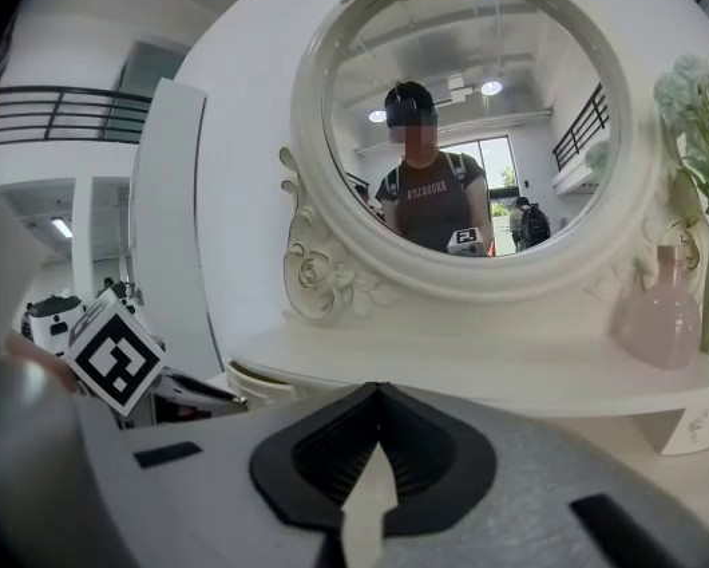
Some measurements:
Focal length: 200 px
range to the spot at (262,300) (centimeters) = 50.4
Distance (the spot at (472,369), the spot at (395,224)) (centimeters) = 19.5
foreground pick, the spot at (522,390) vs the spot at (355,247) = spot at (522,390)
